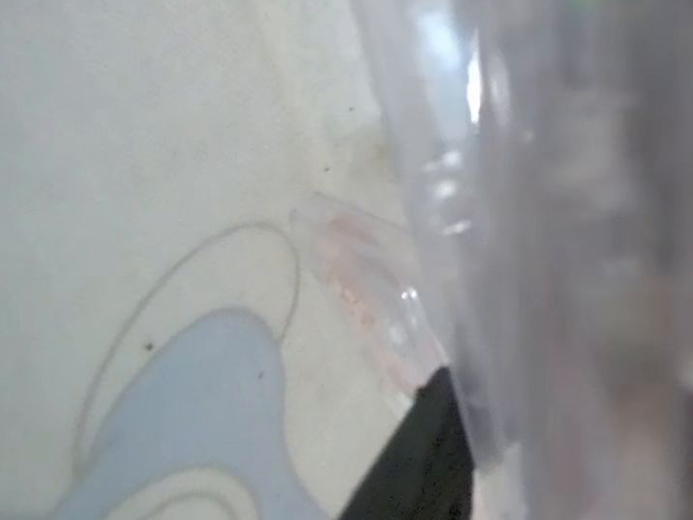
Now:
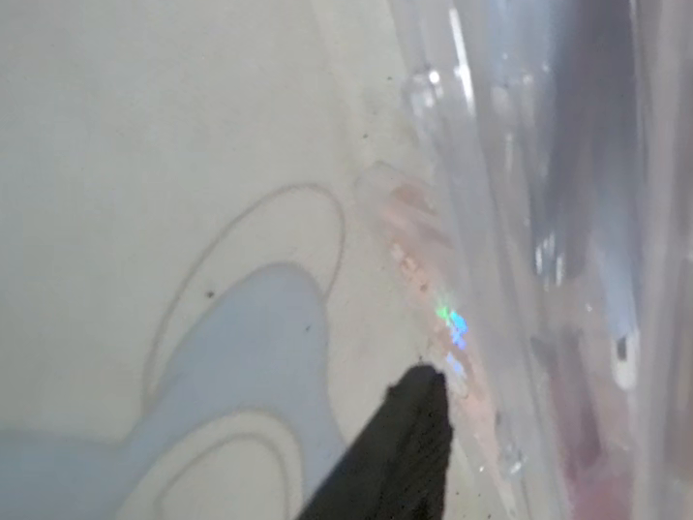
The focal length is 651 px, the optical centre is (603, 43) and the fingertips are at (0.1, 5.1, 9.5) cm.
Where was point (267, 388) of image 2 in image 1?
[216, 442]
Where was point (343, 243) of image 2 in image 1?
[298, 283]
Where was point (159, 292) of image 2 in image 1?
[90, 350]
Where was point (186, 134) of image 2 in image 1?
[112, 175]
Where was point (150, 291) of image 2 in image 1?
[80, 350]
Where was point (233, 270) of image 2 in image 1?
[175, 320]
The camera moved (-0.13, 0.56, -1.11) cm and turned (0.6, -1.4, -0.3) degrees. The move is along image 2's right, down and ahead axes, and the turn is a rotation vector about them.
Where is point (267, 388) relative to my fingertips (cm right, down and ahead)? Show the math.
In image 1: (216, 442)
Lens distortion: small
With the camera's turn undone = (216, 442) rotated by (-0.6, 1.4, 0.3) degrees = (233, 444)
Disparity in y = 444 - 388 = 56 px
Pixels from centre = 444 - 43 = 401 px
Depth = (focal length * move down - pixels from centre * move ahead) / disparity = (651 * 0.56 - 401 * (-1.11)) / 56 = (364.56 - (-445.11)) / 56 = 809.67 / 56 = 14.5 cm
Right of the camera ~ -7.5 cm
Down from the camera ~ 7.2 cm
From the fingertips = (right, down, depth) - fingertips = (-7.5, 7.2, 14.5) - (0.1, 5.1, 9.5) = (-7.6, 2.1, 5.0) cm
Between the fingers? no
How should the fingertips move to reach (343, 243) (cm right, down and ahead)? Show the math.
In image 1: (298, 283)
Lens distortion: small
With the camera's turn undone = (298, 283) rotated by (-0.6, 1.4, 0.3) degrees = (315, 287)
Disparity in y = 287 - 243 = 44 px
Pixels from centre = 287 - 43 = 244 px
Depth = (focal length * move down - pixels from centre * move ahead) / disparity = (651 * 0.56 - 244 * (-1.11)) / 44 = (364.56 - (-270.84)) / 44 = 635.4 / 44 = 14.4 cm
Right of the camera ~ -5.8 cm
Down from the camera ~ 4.1 cm
From the fingertips = (right, down, depth) - fingertips = (-5.8, 4.1, 14.4) - (0.1, 5.1, 9.5) = (-5.9, -1.0, 4.9) cm
Between the fingers? no
